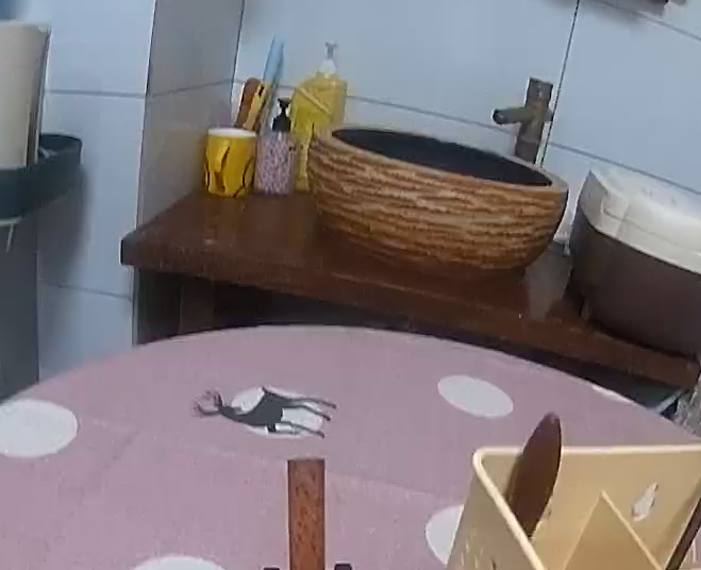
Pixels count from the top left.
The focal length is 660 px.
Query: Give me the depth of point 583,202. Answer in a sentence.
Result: In camera coordinates, point 583,202 has a depth of 34.4 inches.
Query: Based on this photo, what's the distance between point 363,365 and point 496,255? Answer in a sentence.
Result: The distance separating point 363,365 and point 496,255 is roughly 13.1 inches.
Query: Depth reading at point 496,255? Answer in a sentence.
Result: Point 496,255 is at a depth of 33.4 inches.
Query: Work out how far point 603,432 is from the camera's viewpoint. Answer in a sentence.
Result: The distance between the camera and point 603,432 comes out to 22.3 inches.
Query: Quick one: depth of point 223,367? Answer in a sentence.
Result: The photo places point 223,367 at a depth of 21.6 inches.
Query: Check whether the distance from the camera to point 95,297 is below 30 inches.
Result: no
